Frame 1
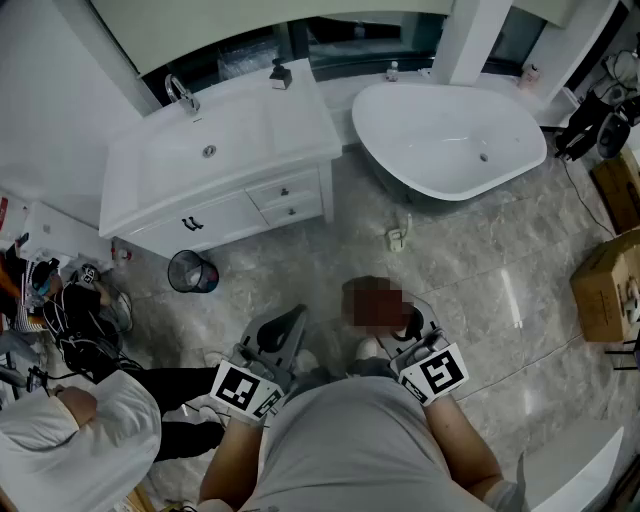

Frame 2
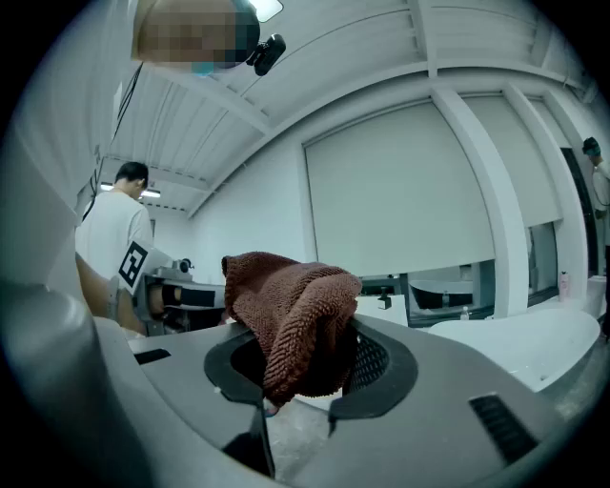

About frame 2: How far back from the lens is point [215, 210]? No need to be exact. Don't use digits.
Nine feet
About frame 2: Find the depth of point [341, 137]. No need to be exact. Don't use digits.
Five feet
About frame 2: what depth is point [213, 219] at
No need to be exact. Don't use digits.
Nine feet
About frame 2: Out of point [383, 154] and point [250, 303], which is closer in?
Point [250, 303]
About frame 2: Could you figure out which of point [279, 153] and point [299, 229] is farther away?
Point [279, 153]
